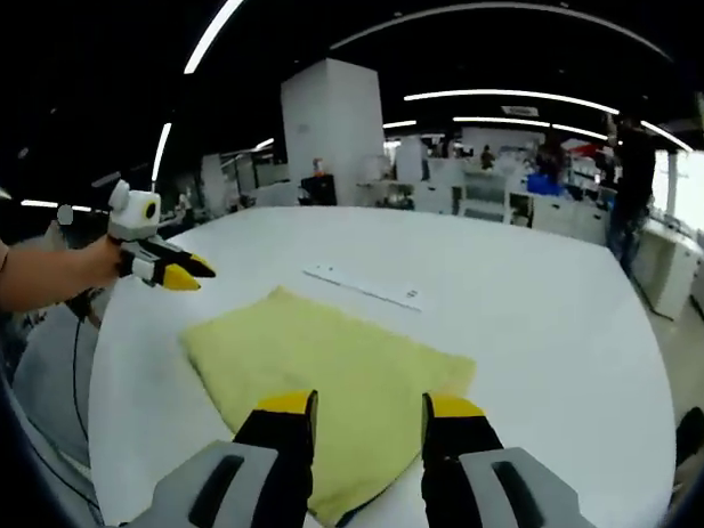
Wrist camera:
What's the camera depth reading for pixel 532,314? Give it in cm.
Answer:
About 28.8 centimetres.
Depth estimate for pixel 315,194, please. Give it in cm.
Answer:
About 275.2 centimetres.
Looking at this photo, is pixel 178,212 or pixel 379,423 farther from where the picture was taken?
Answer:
Pixel 178,212 is further away.
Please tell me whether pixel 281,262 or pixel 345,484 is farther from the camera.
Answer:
Pixel 281,262 lies farther out.
